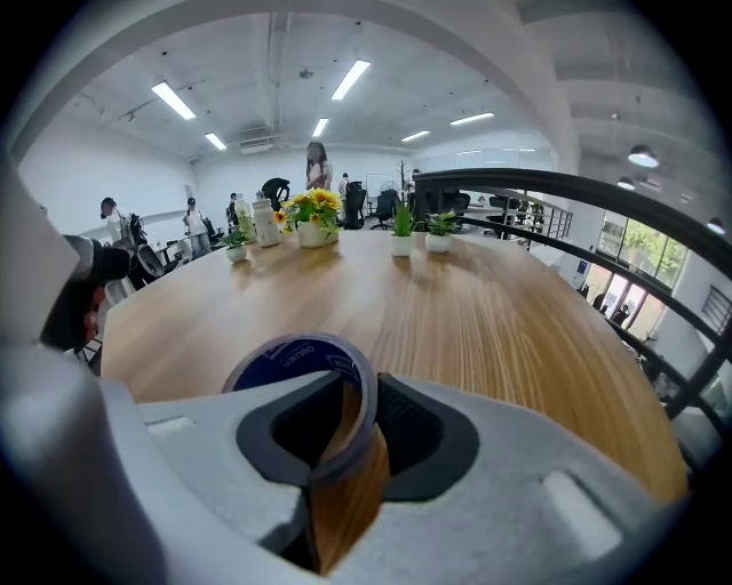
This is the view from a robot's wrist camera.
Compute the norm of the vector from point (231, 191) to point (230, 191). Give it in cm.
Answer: approx. 3.6 centimeters
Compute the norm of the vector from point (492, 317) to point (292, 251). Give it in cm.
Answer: approx. 48.7 centimeters
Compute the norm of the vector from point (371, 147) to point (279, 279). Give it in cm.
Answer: approx. 587.0 centimeters
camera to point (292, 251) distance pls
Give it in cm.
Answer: approx. 47.2 centimeters
